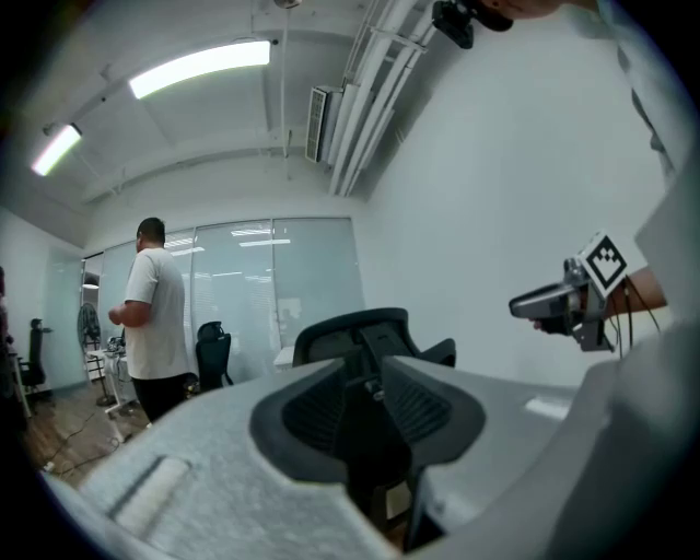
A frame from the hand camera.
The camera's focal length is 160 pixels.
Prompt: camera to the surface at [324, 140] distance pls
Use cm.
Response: Depth: 144.9 centimetres.

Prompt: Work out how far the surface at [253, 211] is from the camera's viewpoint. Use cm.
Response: Depth: 185.0 centimetres.

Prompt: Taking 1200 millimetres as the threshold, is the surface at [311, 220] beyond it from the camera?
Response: yes

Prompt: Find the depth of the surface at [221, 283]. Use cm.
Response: 162.1 centimetres, roughly.

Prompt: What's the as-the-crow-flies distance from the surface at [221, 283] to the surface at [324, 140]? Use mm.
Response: The distance is about 1985 millimetres.

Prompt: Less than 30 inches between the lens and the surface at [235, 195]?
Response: no

